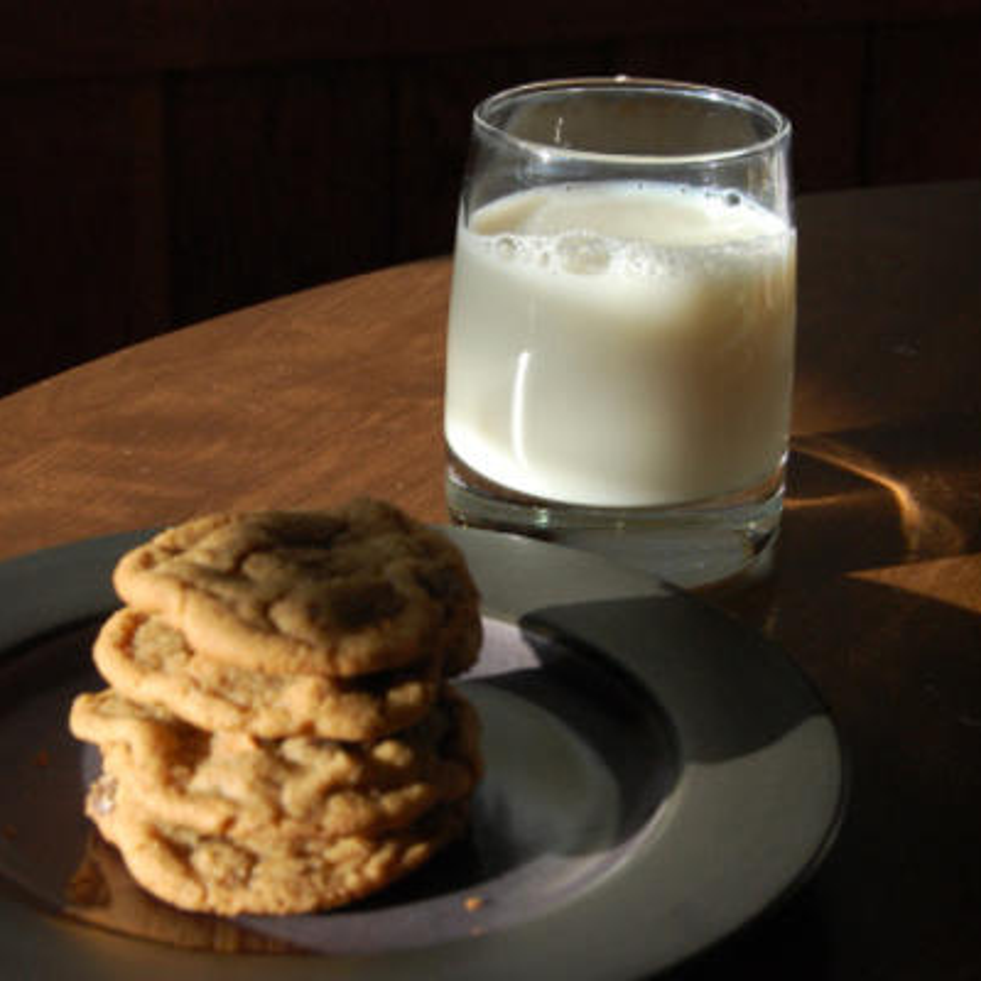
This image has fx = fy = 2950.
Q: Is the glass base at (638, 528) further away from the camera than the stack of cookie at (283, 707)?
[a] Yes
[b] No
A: [a] Yes
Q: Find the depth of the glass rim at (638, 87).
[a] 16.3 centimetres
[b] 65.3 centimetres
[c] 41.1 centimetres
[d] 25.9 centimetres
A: [b] 65.3 centimetres
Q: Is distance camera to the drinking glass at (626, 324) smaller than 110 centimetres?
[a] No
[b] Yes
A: [b] Yes
